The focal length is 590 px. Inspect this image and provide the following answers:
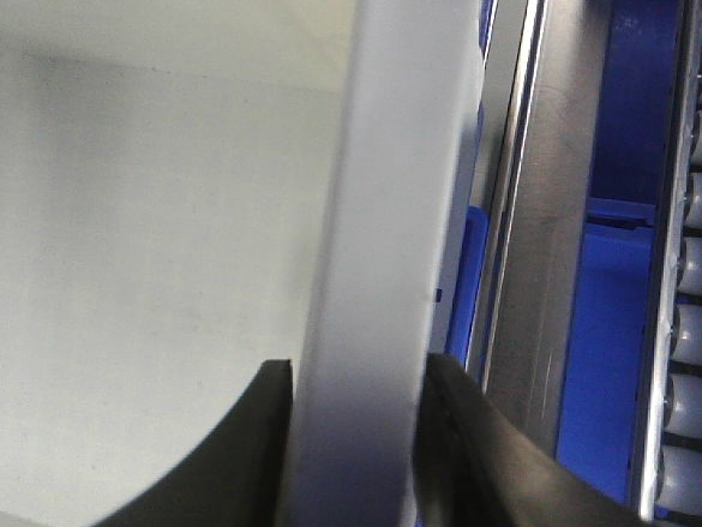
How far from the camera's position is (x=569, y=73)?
0.324m

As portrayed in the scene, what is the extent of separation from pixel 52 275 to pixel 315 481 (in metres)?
0.301

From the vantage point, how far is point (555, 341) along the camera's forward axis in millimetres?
297

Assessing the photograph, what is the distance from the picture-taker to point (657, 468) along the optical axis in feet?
0.986

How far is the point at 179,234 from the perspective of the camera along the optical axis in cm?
32.2

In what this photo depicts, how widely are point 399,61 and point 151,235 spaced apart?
10.60 inches

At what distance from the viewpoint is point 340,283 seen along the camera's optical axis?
0.281 ft

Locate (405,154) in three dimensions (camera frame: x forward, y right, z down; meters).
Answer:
(0.085, 0.008, -0.016)

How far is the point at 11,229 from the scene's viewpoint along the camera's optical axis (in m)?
0.343

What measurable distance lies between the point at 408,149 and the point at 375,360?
0.031 m

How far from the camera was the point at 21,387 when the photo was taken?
0.339 metres

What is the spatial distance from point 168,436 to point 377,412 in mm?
263

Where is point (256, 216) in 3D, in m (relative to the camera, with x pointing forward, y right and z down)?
(0.313, -0.050, -0.025)

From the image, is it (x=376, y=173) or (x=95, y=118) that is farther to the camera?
(x=95, y=118)

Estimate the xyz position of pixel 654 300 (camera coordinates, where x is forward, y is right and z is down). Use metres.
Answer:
(0.319, 0.162, 0.020)

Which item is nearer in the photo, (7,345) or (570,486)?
(570,486)

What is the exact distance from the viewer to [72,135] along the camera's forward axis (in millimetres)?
337

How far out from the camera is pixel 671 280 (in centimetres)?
31.6

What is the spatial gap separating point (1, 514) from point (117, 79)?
25.1 centimetres

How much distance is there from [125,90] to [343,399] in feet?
0.967
